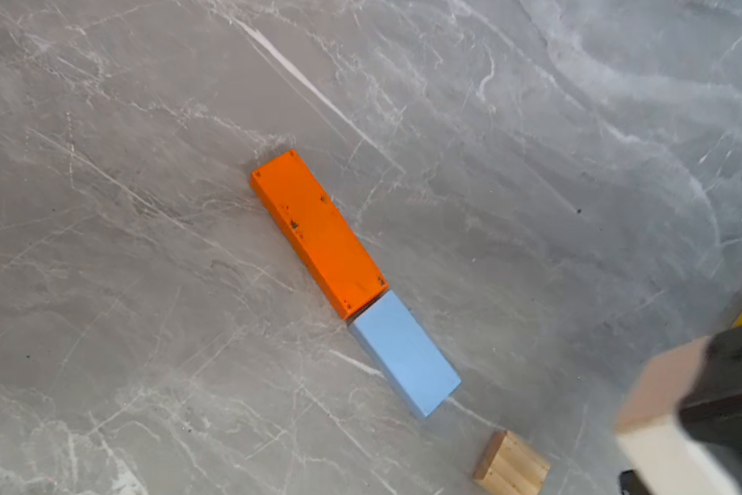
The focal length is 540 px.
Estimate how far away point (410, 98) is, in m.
0.349
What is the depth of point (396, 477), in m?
0.281
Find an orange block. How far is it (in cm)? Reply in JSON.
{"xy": [318, 235], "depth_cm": 29.0}
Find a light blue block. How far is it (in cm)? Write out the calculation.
Pixel: (403, 352)
Edge pixels: (368, 306), (444, 401)
Size in the image = √((444 - 368)² + (401 - 306)²) = 122 px
True size ≈ 6.1 cm
Depth = focal length · true size / size in the image = 540 · 6.1 / 122 = 27.0 cm
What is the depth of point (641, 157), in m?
0.394
